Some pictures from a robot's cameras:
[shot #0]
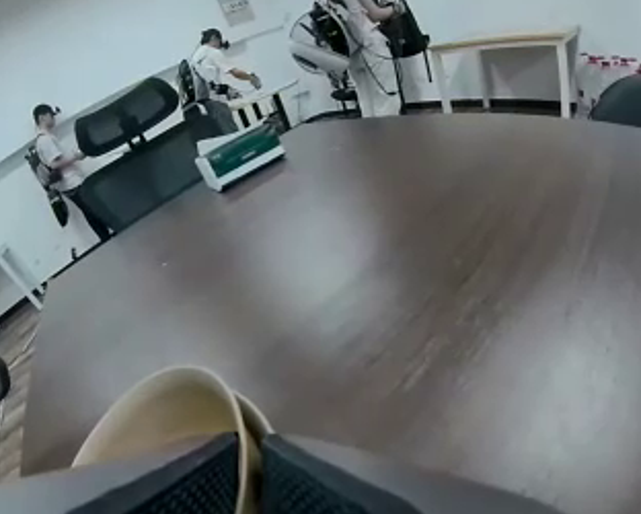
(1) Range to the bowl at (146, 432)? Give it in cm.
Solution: 11.9 centimetres
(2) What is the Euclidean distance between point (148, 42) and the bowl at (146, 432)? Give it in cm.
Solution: 384.9 centimetres
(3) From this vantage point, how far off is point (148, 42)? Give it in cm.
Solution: 262.9 centimetres
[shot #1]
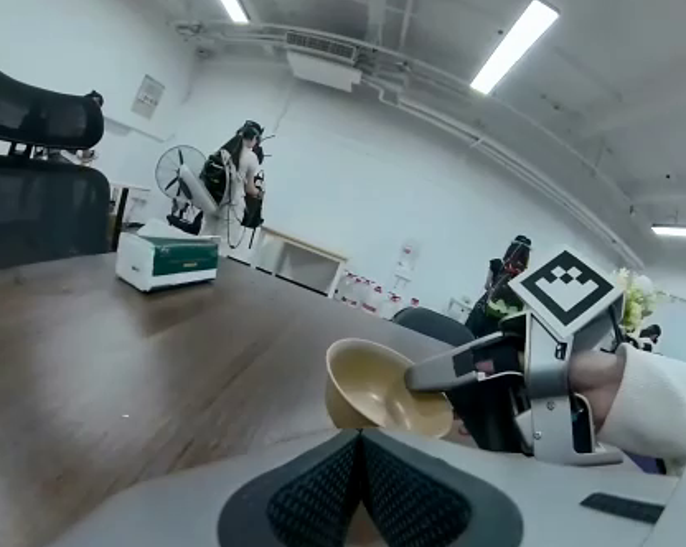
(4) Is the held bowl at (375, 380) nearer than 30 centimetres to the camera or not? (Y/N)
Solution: Y
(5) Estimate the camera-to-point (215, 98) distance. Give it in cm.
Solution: 306.2 centimetres
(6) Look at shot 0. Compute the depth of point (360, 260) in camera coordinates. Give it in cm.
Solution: 26.9 centimetres
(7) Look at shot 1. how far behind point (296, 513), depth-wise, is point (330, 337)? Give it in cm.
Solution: 35.8 centimetres
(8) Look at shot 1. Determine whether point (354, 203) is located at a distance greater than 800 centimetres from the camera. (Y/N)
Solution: N
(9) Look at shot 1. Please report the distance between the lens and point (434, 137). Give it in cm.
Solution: 303.1 centimetres
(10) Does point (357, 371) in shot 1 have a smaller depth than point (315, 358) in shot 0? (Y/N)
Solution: N
